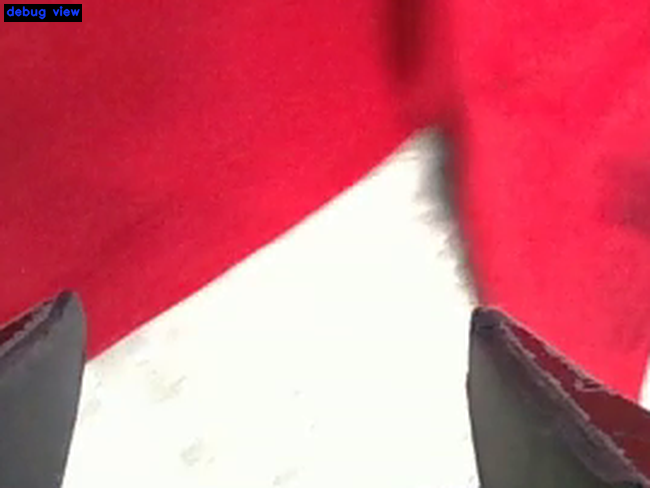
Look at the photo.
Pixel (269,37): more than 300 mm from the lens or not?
no
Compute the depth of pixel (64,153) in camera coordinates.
roughly 229 mm
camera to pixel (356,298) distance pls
roughly 325 mm
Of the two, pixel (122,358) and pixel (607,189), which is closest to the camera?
pixel (122,358)
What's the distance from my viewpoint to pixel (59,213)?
roughly 234 mm
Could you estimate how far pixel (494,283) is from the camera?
roughly 364 mm
